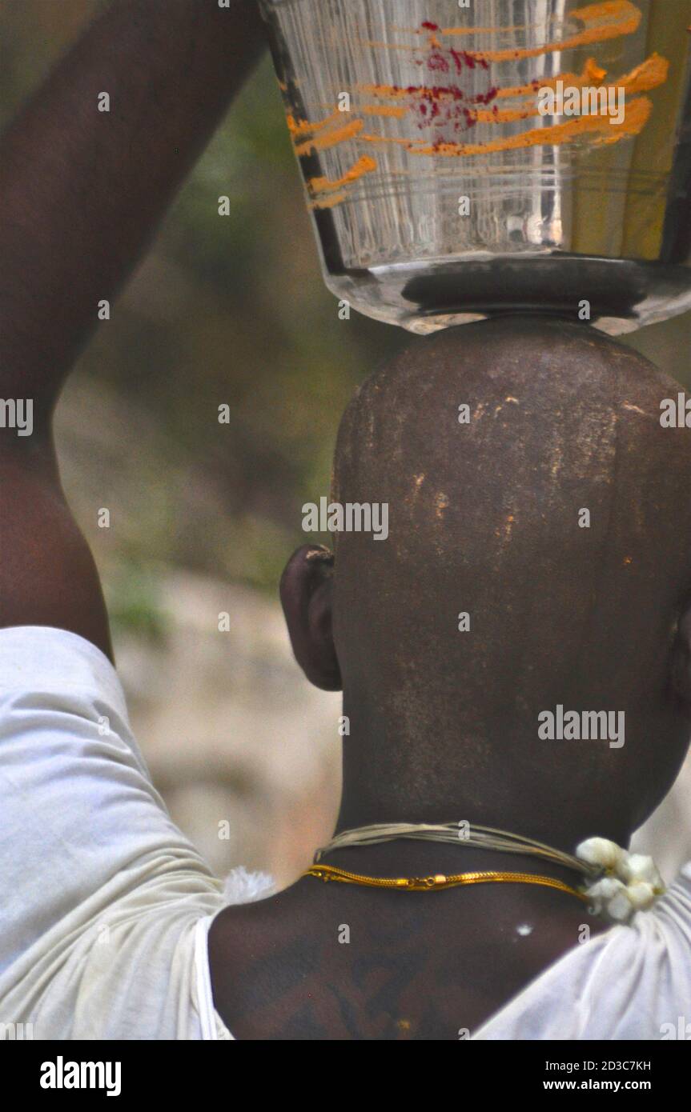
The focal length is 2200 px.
I need the actual distance from the gold chain necklace located at [439, 880] to the white flower cluster located at [620, 878], not the on-screen one. [centimeters] No need to be exact. Just the number.
=> 8
How far does the spot at [466, 603] sit from the spot at [685, 158] (centimeters)? No need to be exact. Just the number.
=> 22
What is the depth value of the gold chain necklace (centimeters)? No need to be exact. Just the number.
=> 96
How far away does the white flower cluster sit from the point where this was shot (centimeters)? No need to be exact. Just the number.
=> 96
Can you estimate how far the spot at [403, 746] is from the spot at [442, 390] (centimeters)? No need to be exact. Just the number.
=> 16
Please report the distance between the lens and the spot at [466, 603]. [centimeters] No need to be exact. Just the number.
=> 98
